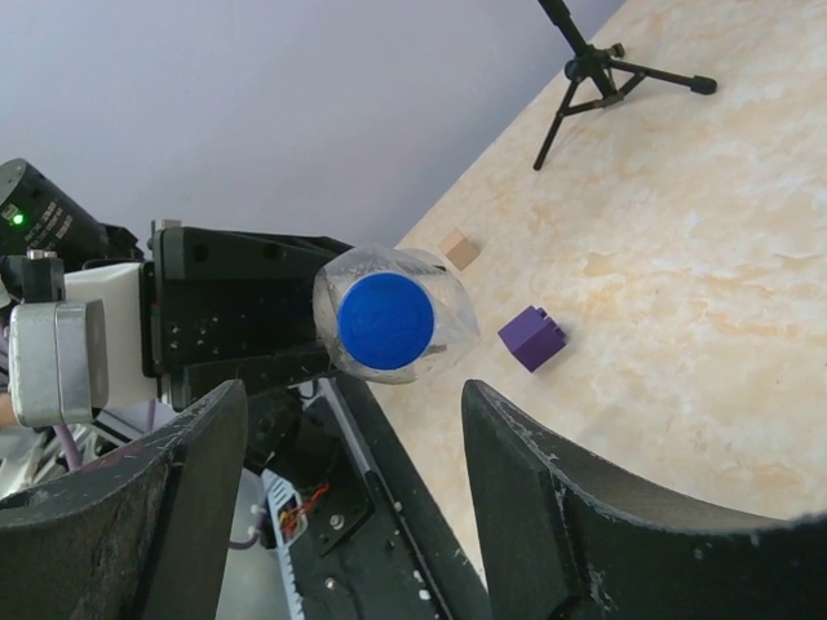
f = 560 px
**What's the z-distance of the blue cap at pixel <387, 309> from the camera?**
approximately 6.6 in

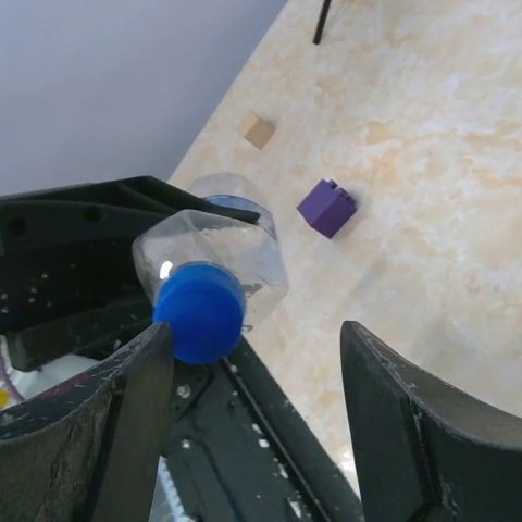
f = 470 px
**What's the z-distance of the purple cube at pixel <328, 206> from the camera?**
approximately 16.7 in

